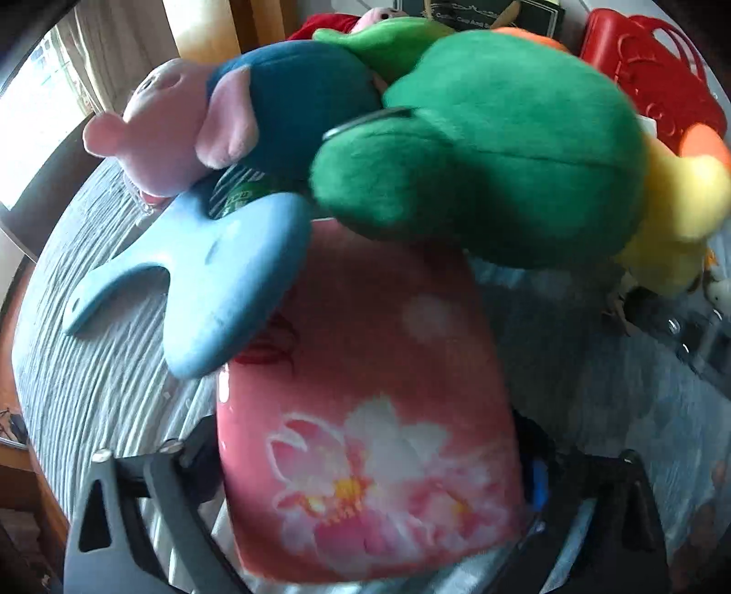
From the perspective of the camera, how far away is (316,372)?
0.08 metres

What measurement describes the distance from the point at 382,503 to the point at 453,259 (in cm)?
8.0

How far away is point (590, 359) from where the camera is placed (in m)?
0.13

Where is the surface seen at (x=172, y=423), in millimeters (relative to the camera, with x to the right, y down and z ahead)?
(-109, 65, 122)

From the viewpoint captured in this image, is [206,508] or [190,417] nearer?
[206,508]

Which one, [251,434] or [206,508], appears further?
[206,508]

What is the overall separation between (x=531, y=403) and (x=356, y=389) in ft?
0.34

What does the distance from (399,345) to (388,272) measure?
0.082ft

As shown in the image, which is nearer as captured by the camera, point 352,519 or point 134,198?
point 352,519

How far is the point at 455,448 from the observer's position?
6.7cm

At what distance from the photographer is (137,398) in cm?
12.7

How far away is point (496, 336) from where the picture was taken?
0.456 feet

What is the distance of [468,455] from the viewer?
0.07 meters

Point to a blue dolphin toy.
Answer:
(205, 283)

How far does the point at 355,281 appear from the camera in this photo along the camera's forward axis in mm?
90

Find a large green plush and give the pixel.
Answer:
(494, 151)

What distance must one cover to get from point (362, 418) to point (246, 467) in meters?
0.04

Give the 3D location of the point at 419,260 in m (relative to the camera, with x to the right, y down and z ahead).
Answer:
(0.018, -0.016, 0.093)

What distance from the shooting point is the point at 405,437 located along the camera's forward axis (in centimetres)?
6.9
